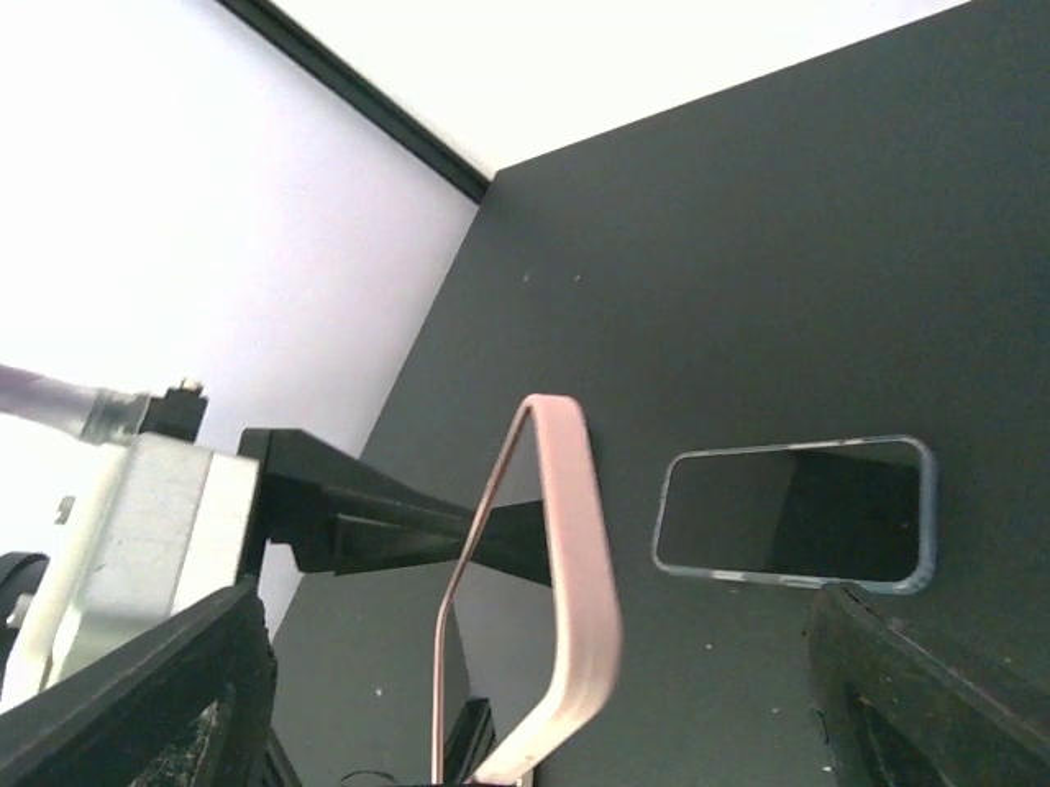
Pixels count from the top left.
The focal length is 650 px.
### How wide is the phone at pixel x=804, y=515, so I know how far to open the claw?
Roughly 3.0 inches.

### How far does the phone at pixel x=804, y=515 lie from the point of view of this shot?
Roughly 13.0 inches.

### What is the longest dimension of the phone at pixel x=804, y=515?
Roughly 5.9 inches.

